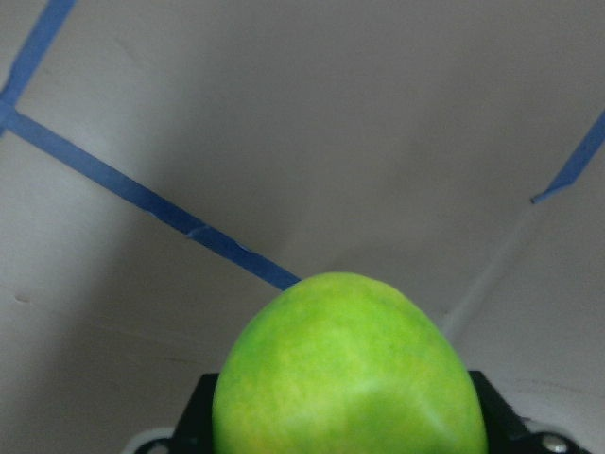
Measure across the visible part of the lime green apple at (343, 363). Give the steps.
Actual span ≈ 8.9 cm
Opposite edges: (225, 363), (461, 363)
Apparent span = 461 - 225 = 236 px
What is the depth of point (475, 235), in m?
0.20
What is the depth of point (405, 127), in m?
0.19
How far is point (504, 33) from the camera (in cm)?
18.3
